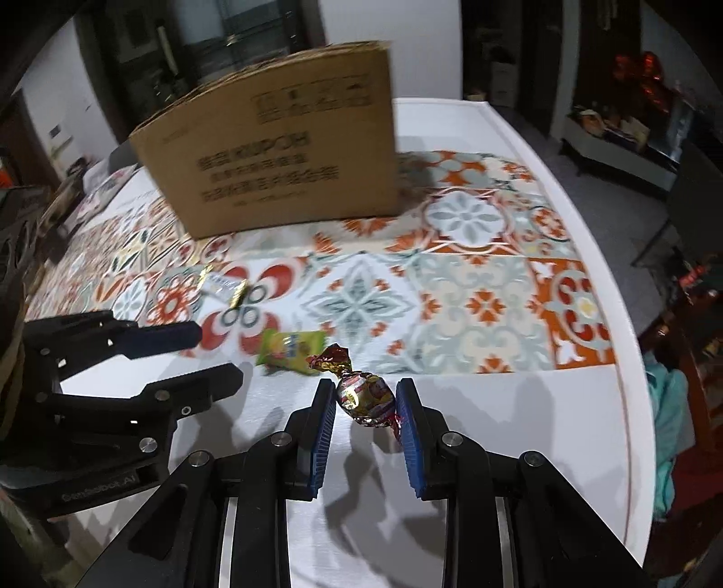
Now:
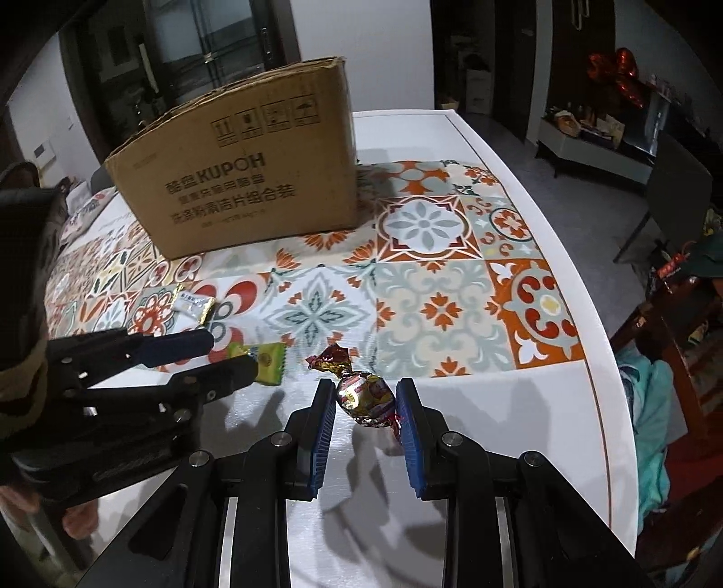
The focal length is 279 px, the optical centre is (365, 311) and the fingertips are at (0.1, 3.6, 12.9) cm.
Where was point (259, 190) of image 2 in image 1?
[300, 170]
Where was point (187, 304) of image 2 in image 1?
[216, 286]
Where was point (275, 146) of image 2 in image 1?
[322, 125]
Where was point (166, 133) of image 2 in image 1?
[199, 107]
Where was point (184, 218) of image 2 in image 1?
[215, 196]
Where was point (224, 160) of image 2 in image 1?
[264, 137]
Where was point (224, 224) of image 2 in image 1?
[259, 204]
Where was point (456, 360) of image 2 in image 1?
[499, 357]
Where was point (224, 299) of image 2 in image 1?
[257, 283]
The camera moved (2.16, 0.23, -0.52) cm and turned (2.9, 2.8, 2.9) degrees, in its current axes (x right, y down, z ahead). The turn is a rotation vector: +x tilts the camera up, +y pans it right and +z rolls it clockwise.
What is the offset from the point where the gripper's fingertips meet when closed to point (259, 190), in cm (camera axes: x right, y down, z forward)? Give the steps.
Match in image 1: (300, 170)
Lens distortion: too large to triangulate
Depth ~ 20.8 cm
Right of the camera ~ -9.0 cm
Down from the camera ~ -10.3 cm
From the fingertips = (right, down, depth) - fingertips = (-9.0, -10.3, 20.8) - (0.1, 3.6, 12.9) = (-9.1, -13.9, 7.9) cm
Between the fingers? no
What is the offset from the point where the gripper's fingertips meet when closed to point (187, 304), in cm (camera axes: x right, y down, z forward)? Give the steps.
Match in image 1: (216, 286)
Lens distortion: too large to triangulate
Depth ~ 21.2 cm
Right of the camera ~ -15.9 cm
Down from the camera ~ -0.6 cm
From the fingertips = (right, down, depth) - fingertips = (-15.9, -0.6, 21.2) - (0.1, 3.6, 12.9) = (-16.0, -4.2, 8.3) cm
Between the fingers? no
